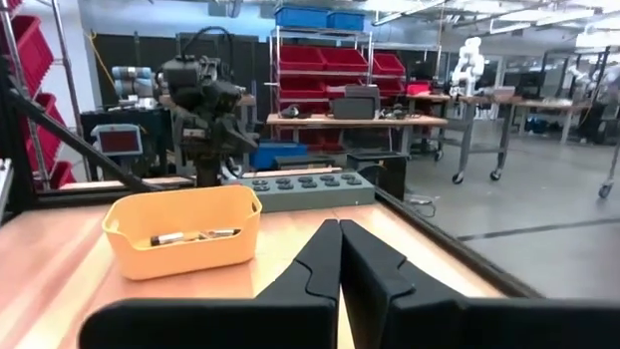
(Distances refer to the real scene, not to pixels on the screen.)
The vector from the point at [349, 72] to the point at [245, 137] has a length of 3.19 m.
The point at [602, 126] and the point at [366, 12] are 4.01 m apart.
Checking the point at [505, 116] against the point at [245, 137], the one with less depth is the point at [245, 137].
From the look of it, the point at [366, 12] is 3.48 m from the camera.
